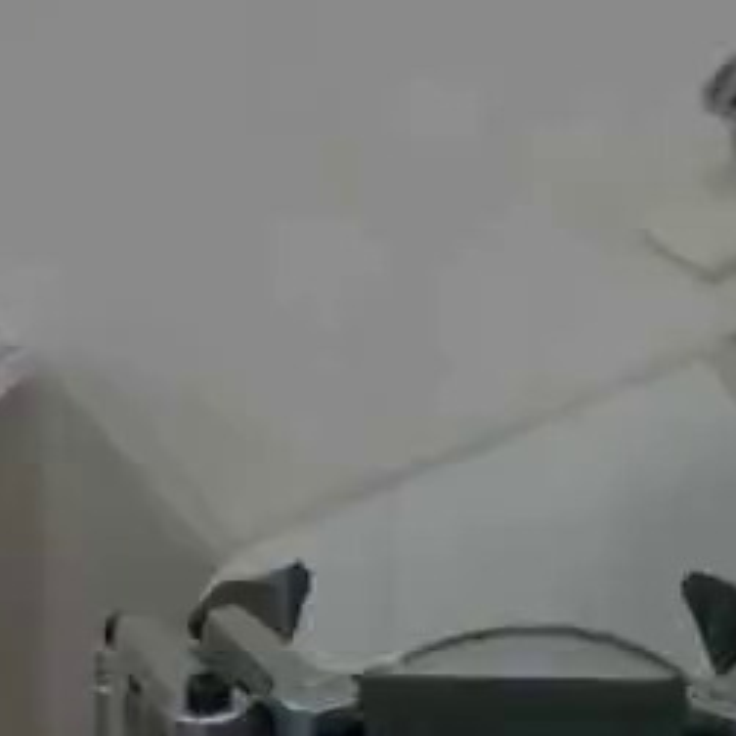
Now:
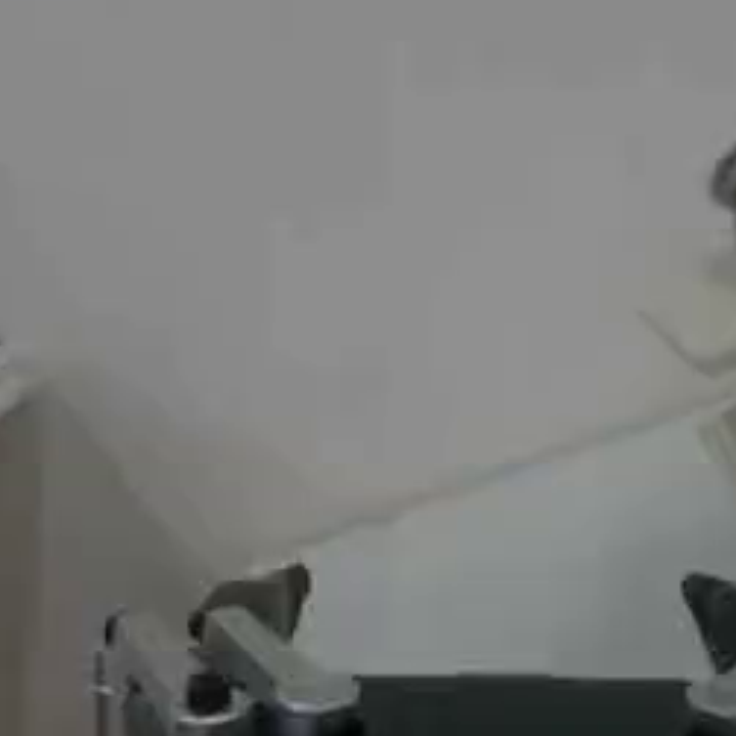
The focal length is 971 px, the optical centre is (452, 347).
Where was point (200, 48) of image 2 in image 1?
[172, 14]
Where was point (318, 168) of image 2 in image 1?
[300, 131]
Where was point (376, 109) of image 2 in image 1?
[356, 66]
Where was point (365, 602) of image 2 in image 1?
[375, 569]
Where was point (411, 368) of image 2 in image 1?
[409, 330]
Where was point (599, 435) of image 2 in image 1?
[604, 387]
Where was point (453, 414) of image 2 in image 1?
[454, 375]
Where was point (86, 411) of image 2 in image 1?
[82, 396]
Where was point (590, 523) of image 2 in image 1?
[600, 474]
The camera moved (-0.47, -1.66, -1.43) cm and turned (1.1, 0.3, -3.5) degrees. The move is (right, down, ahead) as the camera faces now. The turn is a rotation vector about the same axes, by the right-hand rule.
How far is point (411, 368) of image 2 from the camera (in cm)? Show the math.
Match in image 1: (409, 330)
Lens distortion: small
Corrected for the turn = (409, 330) rotated by (-1.1, -0.3, 3.5) degrees = (404, 346)
Parallax in y = 346 - 368 = -22 px
Pixels from centre = 346 - 347 = -1 px
Depth = (focal length * move down - pixels from centre * move ahead) / parallax = (971 * (-1.66) - (-1) * (-1.43)) / (-22) = (-1611.86 - 1.43) / (-22) = -1613.29 / (-22) = 73.3 cm
